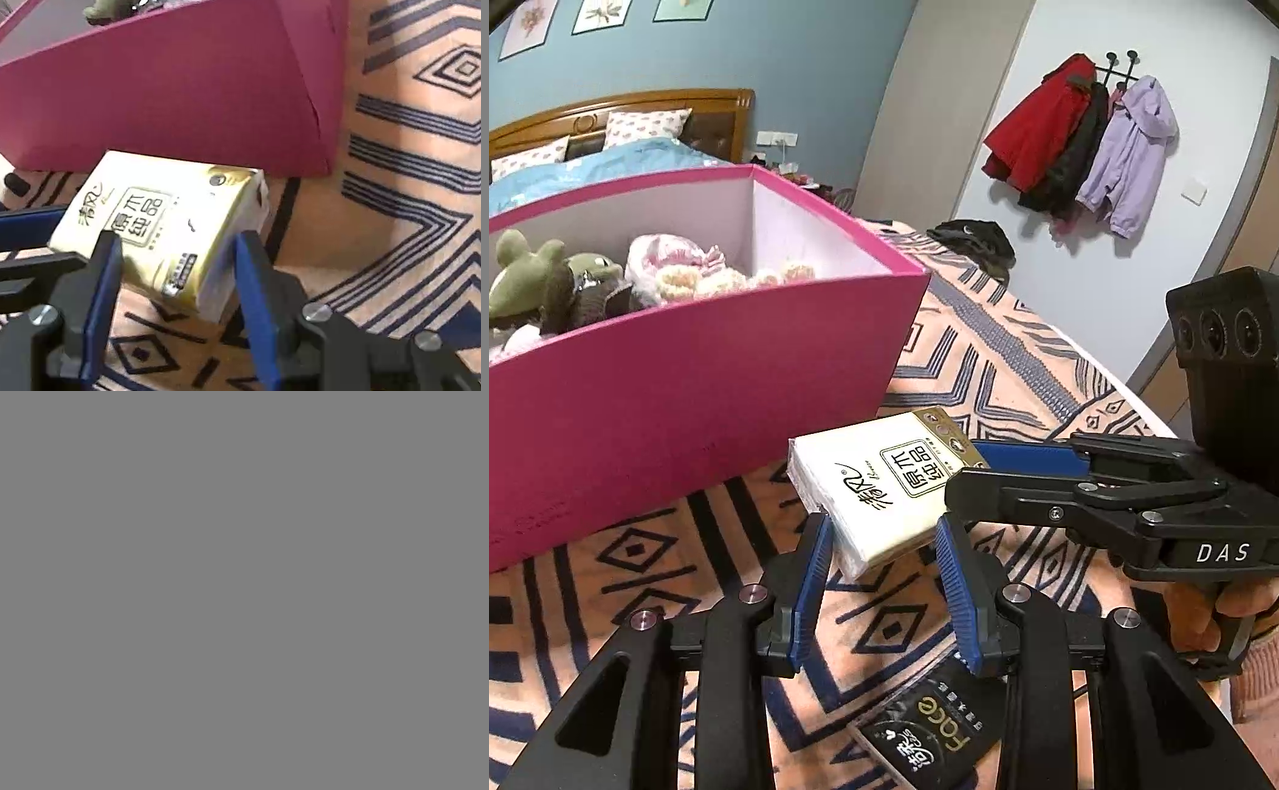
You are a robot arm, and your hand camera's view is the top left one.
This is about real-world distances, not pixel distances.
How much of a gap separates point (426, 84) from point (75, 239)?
202mm

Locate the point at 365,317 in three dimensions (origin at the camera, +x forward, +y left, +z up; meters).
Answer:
(0.146, -0.052, -0.050)

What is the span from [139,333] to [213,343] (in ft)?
0.132

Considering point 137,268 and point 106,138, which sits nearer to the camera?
point 137,268

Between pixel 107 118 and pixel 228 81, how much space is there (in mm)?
83

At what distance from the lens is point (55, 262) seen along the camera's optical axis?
0.378 feet

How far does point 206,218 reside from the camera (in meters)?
0.124

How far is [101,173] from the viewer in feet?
0.488

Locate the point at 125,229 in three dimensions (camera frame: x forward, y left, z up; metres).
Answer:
(0.130, 0.040, -0.012)

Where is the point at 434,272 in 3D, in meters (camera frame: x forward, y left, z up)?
(0.145, -0.082, -0.034)

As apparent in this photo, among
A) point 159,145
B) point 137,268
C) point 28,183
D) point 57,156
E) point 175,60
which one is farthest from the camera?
point 28,183

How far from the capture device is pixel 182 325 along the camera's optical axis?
0.567ft

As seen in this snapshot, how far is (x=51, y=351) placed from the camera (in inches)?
2.77

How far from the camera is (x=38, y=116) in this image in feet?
0.722

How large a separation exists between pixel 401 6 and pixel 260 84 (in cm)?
18.1

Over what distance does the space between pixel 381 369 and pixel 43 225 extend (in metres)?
0.138

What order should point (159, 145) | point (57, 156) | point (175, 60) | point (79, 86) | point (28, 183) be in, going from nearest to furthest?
1. point (175, 60)
2. point (79, 86)
3. point (159, 145)
4. point (57, 156)
5. point (28, 183)

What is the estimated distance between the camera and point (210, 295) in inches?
4.68

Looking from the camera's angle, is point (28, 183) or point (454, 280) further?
point (28, 183)

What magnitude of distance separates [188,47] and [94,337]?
113mm

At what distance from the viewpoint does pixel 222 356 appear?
0.517ft

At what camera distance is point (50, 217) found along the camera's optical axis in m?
0.147

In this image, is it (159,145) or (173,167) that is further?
(159,145)
